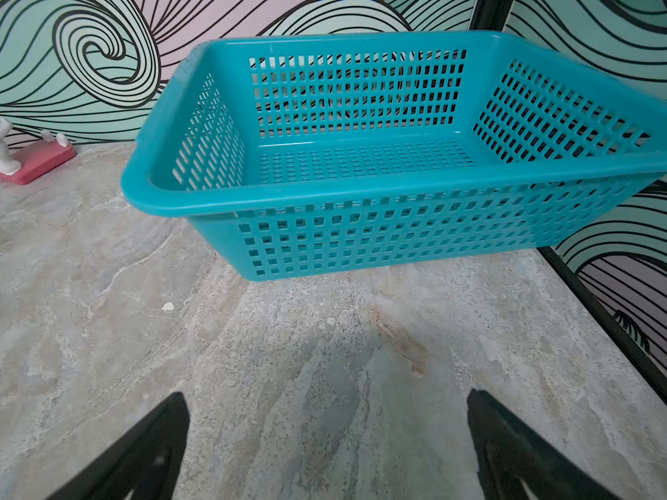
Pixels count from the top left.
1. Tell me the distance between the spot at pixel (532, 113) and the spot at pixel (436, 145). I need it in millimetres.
100
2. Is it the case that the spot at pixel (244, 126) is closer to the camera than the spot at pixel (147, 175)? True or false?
false
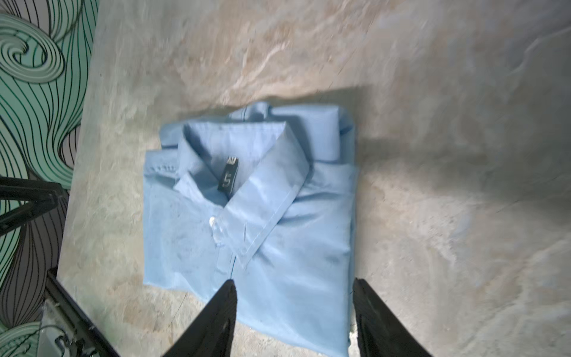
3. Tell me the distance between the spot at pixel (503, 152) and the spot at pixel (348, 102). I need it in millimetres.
126
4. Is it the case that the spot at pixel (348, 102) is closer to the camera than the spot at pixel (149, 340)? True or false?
true
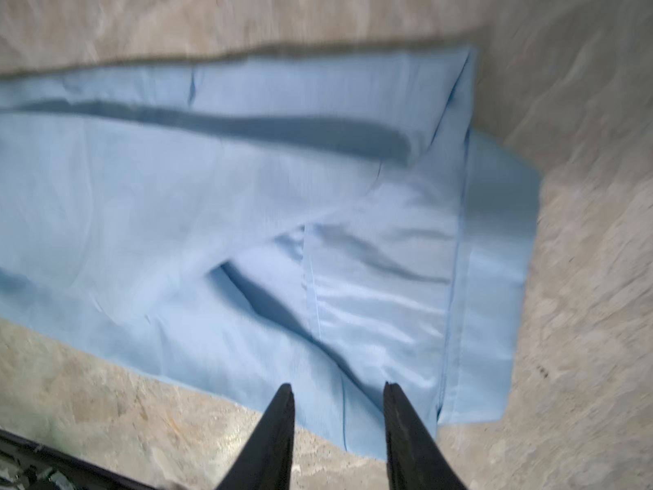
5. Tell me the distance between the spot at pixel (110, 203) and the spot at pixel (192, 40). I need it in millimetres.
130
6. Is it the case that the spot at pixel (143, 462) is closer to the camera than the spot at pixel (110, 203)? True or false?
false
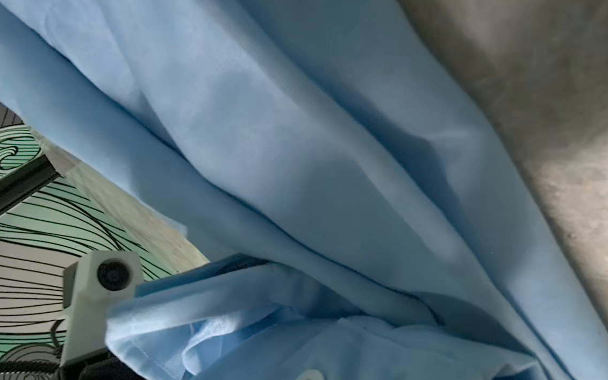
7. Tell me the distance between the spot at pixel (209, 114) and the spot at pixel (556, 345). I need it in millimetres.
113
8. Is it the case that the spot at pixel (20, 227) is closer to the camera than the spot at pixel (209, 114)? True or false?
false
